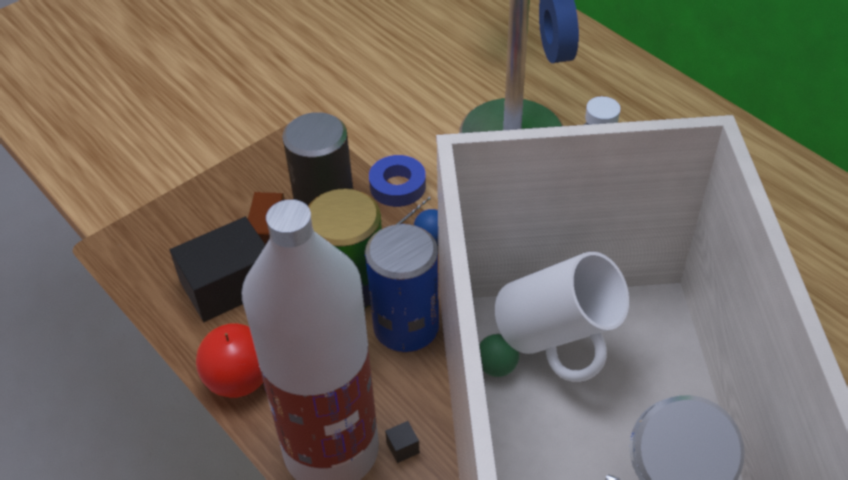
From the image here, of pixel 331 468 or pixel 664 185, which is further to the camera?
pixel 664 185

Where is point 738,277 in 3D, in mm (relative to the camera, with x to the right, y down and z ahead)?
(269, 32, 851)

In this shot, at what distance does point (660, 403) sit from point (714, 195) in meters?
0.216

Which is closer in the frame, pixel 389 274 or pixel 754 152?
pixel 389 274

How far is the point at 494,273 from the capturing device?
99.1 cm

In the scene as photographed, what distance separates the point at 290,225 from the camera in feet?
2.206

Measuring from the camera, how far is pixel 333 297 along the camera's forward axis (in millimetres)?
709

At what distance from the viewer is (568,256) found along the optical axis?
3.214ft

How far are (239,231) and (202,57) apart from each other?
0.372 m

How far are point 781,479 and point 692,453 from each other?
0.077 meters

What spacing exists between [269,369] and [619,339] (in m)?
0.381

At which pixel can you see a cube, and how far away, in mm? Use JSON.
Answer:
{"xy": [402, 441], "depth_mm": 887}

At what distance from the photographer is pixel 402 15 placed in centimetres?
134.5

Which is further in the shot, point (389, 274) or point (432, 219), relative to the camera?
point (432, 219)

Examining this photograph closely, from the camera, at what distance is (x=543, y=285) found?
884 mm

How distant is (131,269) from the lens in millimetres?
1058

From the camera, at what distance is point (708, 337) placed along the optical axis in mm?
945

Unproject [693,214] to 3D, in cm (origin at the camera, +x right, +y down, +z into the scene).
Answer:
(25.6, -2.4, 94.7)
